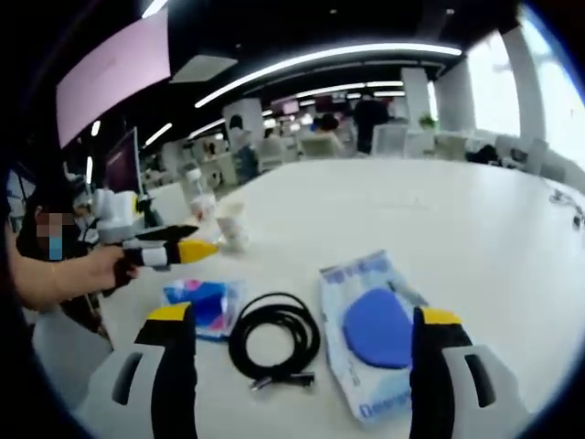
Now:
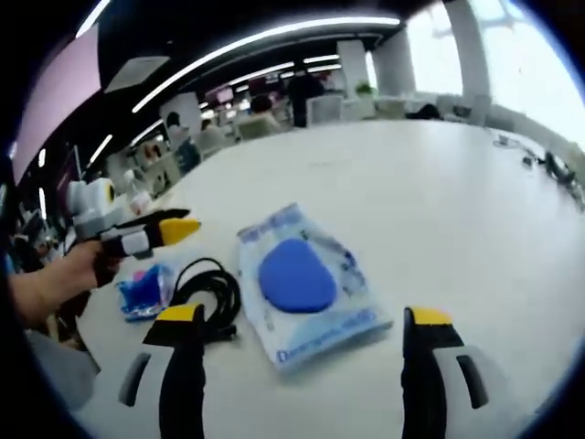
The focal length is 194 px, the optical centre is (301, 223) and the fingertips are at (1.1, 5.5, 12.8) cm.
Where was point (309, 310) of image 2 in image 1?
[393, 366]
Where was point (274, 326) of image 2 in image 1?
[360, 381]
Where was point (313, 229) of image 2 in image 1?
[400, 281]
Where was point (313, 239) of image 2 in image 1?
[400, 292]
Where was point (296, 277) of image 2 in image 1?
[384, 332]
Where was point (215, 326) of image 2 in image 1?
[289, 370]
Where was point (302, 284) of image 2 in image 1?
[390, 340]
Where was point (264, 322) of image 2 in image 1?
[350, 376]
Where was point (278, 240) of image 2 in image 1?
[365, 288]
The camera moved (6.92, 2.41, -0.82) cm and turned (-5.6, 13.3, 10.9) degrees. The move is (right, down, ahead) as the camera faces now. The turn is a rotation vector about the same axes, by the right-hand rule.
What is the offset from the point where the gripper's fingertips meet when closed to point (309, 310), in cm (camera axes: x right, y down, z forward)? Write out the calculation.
Same point in image 1: (393, 366)
Lens distortion: too large to triangulate
Estimated depth ≈ 17.1 cm
Right of the camera ≈ 0.8 cm
Down from the camera ≈ 8.3 cm
Offset = (right, down, depth) - fingertips = (0.8, 8.3, 17.1) - (1.1, 5.5, 12.8) = (-0.3, 2.8, 4.3) cm
Between the fingers? no
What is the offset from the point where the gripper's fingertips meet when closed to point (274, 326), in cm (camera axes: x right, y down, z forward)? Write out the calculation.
Same point in image 1: (360, 381)
Lens distortion: too large to triangulate
Estimated depth ≈ 16.0 cm
Right of the camera ≈ -2.4 cm
Down from the camera ≈ 9.6 cm
Offset = (right, down, depth) - fingertips = (-2.4, 9.6, 16.0) - (1.1, 5.5, 12.8) = (-3.5, 4.1, 3.2) cm
Between the fingers? no
